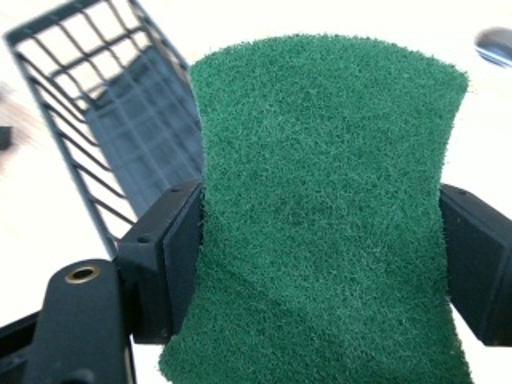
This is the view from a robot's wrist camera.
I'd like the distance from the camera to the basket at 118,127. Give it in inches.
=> 12.4 in
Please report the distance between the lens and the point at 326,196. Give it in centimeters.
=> 8.1 cm
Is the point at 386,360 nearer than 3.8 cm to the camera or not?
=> no
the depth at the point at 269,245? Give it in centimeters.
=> 8.2 cm
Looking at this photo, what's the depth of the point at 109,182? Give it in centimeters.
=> 31.3 cm
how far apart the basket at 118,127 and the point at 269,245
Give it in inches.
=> 10.7 in
